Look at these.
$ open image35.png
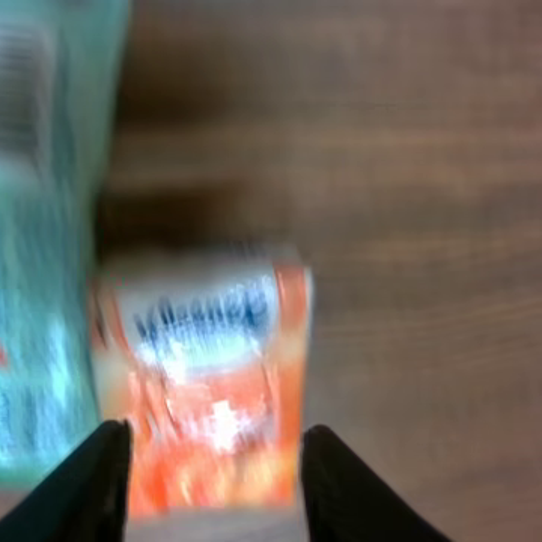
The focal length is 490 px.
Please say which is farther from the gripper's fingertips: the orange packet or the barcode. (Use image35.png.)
the barcode

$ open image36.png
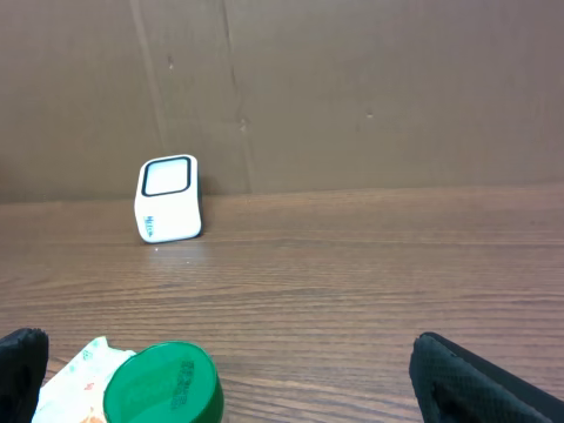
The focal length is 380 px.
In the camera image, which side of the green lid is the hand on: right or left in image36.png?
right

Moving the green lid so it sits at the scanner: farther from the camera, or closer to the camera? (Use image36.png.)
farther

